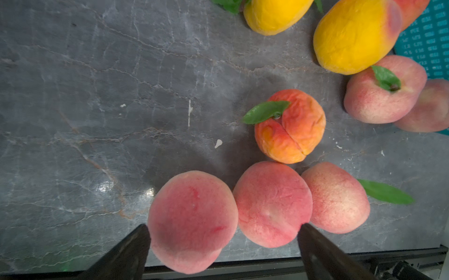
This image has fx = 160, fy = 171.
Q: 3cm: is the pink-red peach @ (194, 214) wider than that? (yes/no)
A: Yes
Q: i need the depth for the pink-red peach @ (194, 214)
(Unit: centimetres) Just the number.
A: 10.5
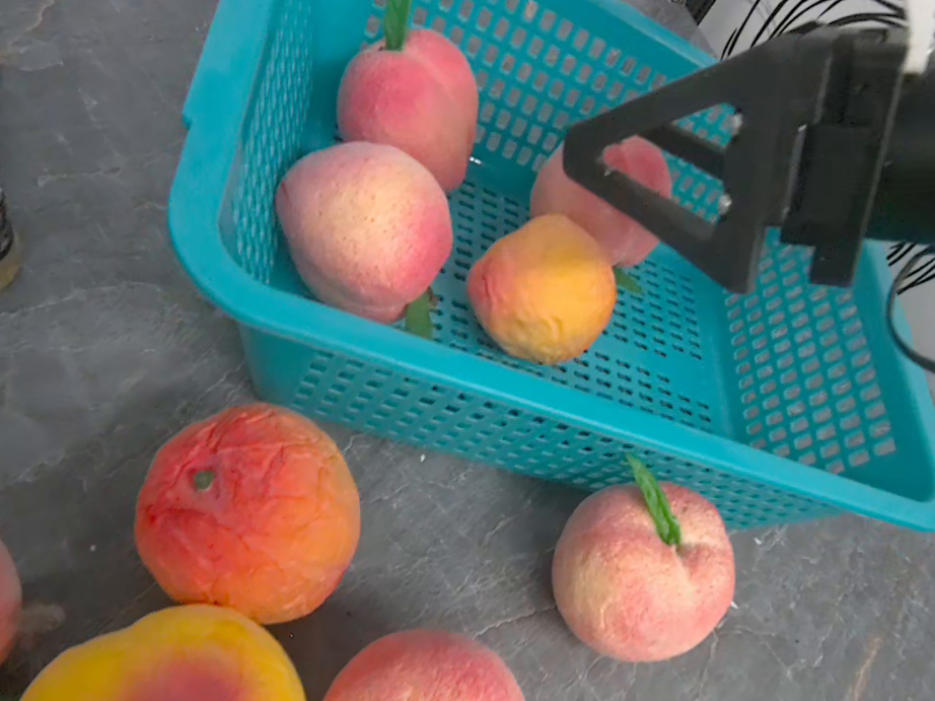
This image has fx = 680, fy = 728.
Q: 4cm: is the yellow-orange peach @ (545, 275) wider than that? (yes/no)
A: Yes
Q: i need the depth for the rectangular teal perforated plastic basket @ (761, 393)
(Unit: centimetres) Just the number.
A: 42.3
